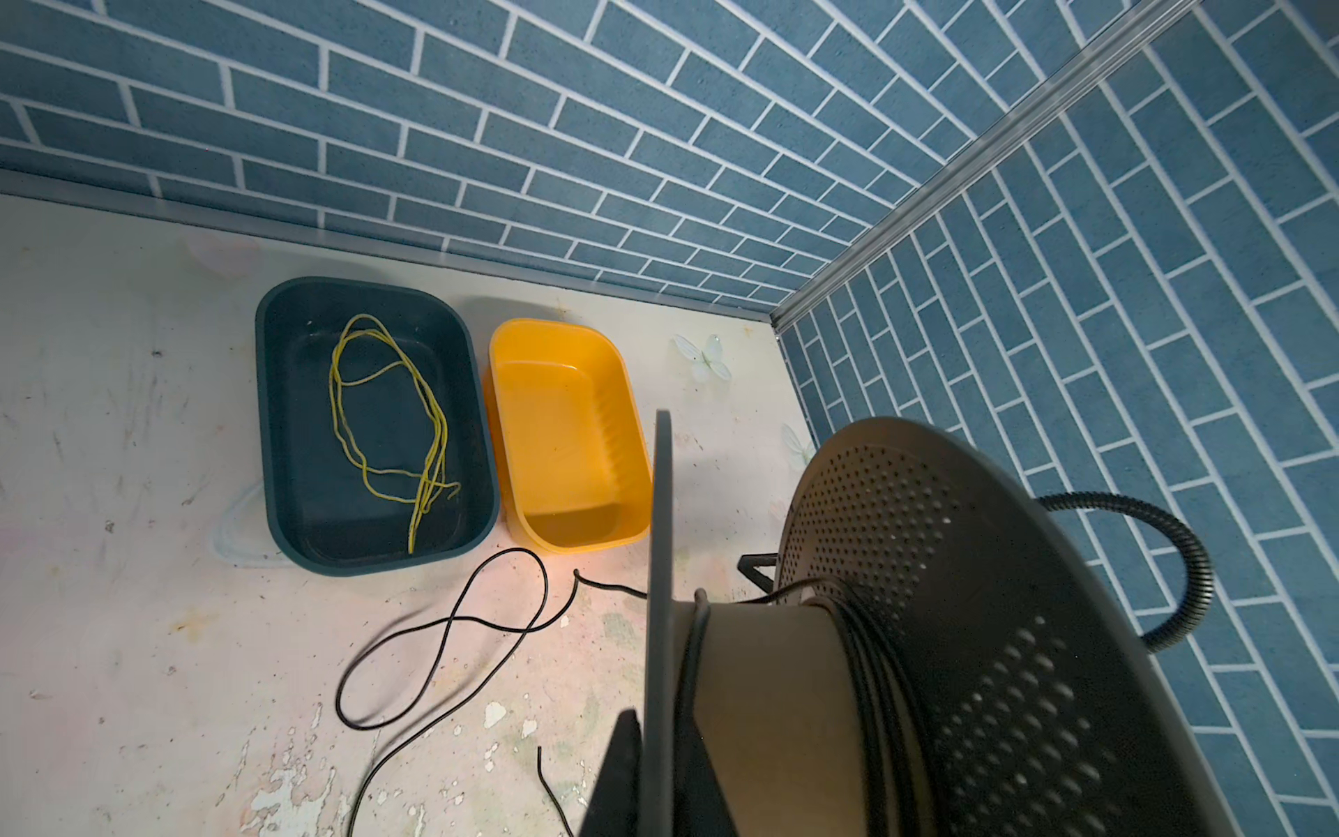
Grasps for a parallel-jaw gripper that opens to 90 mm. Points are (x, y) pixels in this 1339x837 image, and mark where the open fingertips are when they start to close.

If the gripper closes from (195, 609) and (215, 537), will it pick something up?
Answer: No

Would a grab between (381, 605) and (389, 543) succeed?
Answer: Yes

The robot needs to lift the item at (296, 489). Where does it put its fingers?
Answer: [[248, 445], [373, 438]]

